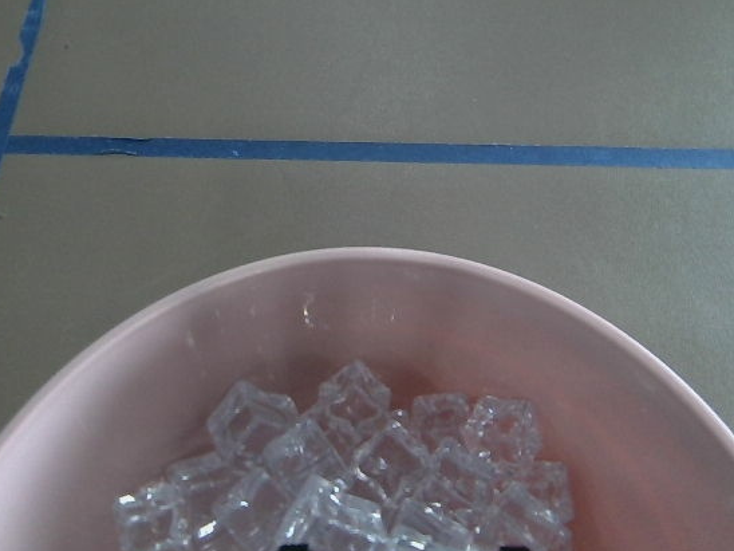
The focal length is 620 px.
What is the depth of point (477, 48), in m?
0.31
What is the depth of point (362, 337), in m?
0.20
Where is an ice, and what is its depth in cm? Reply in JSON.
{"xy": [252, 414], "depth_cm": 20.1}
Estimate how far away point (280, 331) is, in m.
0.19
